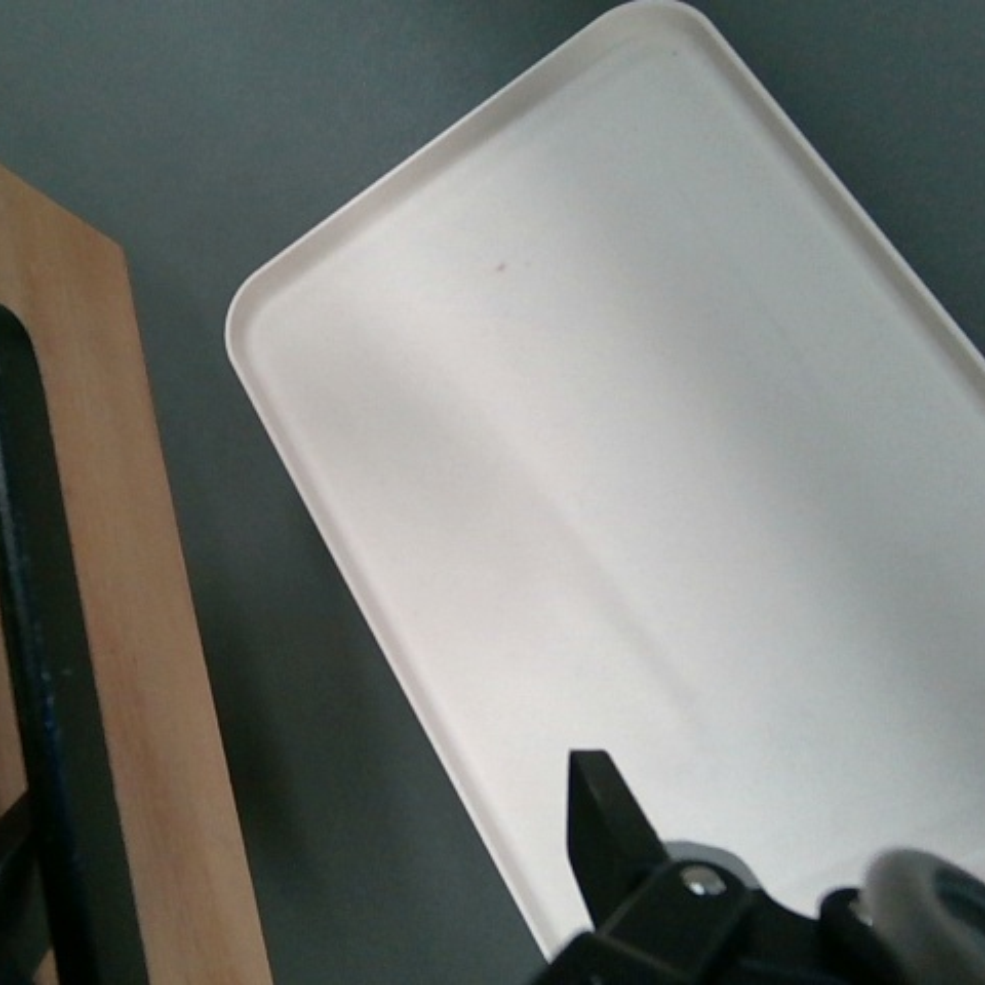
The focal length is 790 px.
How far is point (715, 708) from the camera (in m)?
0.325
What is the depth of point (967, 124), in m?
0.317
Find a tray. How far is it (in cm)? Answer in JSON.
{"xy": [657, 466], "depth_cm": 34.0}
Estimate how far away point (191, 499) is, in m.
0.411
